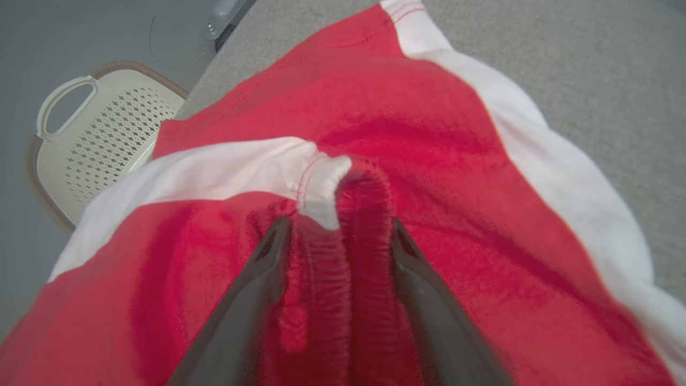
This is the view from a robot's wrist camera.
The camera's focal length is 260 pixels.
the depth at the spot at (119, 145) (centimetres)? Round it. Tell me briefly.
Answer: Roughly 47 centimeters.
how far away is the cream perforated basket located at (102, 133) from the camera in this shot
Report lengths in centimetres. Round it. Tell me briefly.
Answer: Somewhere near 44 centimeters.
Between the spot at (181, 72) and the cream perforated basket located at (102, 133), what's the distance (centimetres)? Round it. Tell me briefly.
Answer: Best guess: 23 centimeters.
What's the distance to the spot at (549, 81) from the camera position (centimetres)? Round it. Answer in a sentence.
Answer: The camera is 12 centimeters from the spot at (549, 81).
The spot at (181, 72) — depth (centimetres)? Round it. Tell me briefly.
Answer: About 58 centimeters.
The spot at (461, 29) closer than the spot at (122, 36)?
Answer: Yep
